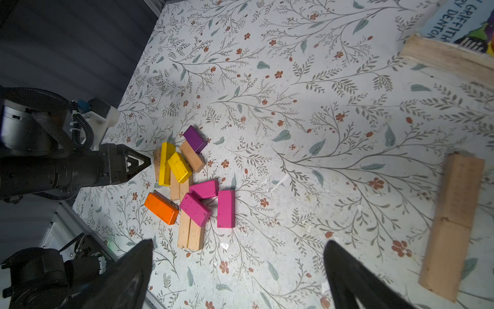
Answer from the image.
Q: distance camera the plain tan block at (193, 158)
Use cm.
A: It's roughly 37.1cm from the lens.
Q: Exercise: find the lateral displacement from the fingertips to the plain tan block at (193, 158). Use cm.
A: That's 10.1cm left.
